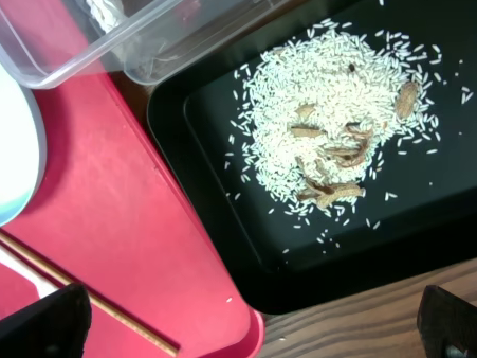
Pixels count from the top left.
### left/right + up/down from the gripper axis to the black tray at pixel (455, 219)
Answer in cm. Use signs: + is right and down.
14.5, 6.1

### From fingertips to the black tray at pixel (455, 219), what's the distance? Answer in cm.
21.1

